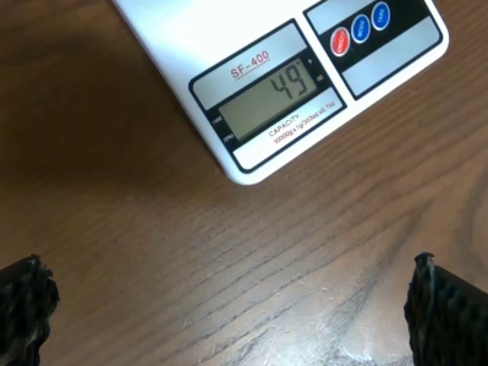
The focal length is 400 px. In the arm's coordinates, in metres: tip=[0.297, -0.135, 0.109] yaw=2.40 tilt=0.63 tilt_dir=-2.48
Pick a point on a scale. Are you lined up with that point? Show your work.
Scale: at (267, 60)
Going straight down, the gripper lands at: (205, 246)
Offset right in the image ≈ 0.028 m
Offset up in the image ≈ 0.095 m
Image right, in the arm's axes = (cos(yaw), sin(yaw)) = (cos(2.40), sin(2.40)) = (-0.737, 0.675)
Image up, in the arm's axes = (-sin(yaw), cos(yaw)) = (-0.675, -0.737)
Move = offset right × image right + offset up × image up = 0.028 × (-0.737, 0.675) + 0.095 × (-0.675, -0.737) = (-0.085, -0.051) m
New position = tip + move = (0.297, -0.135) + (-0.085, -0.051) = (0.212, -0.186) m
Length of the move = √((-0.085)² + (-0.051)²) = 0.099 m
Lined up (within 0.02 m)? 0.099 ≥ 0.02, so no
